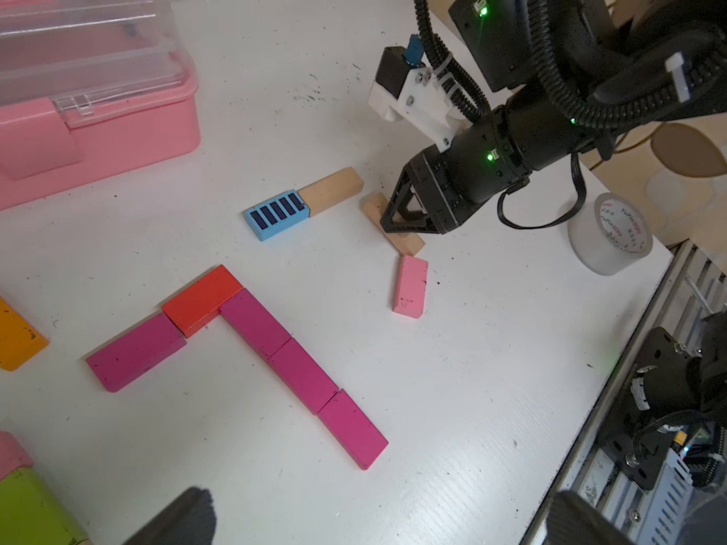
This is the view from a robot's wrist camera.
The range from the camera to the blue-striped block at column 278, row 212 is 13.7 inches.
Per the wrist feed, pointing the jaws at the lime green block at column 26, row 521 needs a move down.
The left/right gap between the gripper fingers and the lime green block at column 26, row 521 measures 8.6 inches left.
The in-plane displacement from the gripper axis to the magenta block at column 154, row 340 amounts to 7.1 inches left and 2.2 inches down.
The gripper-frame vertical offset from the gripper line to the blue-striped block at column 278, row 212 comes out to 0.5 inches up.
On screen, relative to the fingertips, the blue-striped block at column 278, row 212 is higher.
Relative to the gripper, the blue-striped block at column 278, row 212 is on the left.
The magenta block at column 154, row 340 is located 10.0 inches from the end effector's fingertips.
